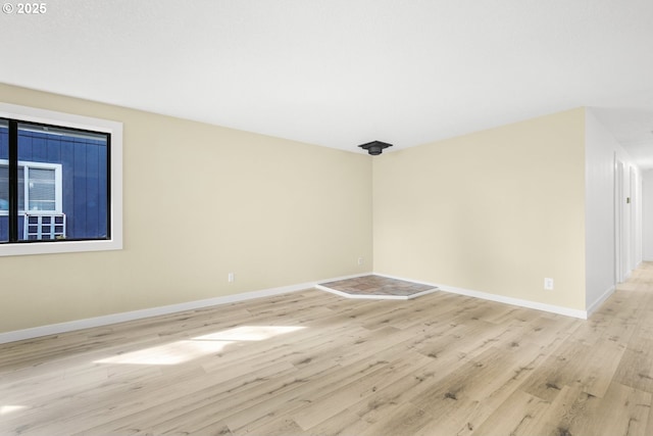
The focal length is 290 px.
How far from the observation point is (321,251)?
5156 millimetres

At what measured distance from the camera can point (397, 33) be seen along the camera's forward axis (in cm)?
204

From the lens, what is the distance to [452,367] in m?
2.31

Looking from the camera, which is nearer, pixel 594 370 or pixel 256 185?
pixel 594 370

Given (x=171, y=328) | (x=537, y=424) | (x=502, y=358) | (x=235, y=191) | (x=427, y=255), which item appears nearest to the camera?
(x=537, y=424)

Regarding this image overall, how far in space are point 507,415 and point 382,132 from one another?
142 inches

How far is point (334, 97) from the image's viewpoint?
10.3 feet

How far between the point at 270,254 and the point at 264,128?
1.88 m

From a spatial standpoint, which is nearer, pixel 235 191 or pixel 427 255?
pixel 235 191

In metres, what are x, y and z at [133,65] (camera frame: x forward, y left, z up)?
(2.48, 1.64, 1.29)

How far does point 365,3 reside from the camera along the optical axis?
1771 millimetres

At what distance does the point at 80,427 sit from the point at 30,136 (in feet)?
9.71

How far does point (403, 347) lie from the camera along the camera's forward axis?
2666mm

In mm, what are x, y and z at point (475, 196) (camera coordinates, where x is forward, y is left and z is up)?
(4395, -2246, 322)

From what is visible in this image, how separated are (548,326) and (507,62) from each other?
2.71 m

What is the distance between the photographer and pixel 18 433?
160 centimetres

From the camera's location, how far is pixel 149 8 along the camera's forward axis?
181cm

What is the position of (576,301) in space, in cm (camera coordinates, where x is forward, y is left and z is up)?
(343, -294, -98)

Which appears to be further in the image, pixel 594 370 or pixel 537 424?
pixel 594 370

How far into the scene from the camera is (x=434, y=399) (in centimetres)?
189

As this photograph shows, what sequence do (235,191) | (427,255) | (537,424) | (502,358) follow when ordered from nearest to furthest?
(537,424) < (502,358) < (235,191) < (427,255)

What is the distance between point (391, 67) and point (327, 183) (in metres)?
2.86

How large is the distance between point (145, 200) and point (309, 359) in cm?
267
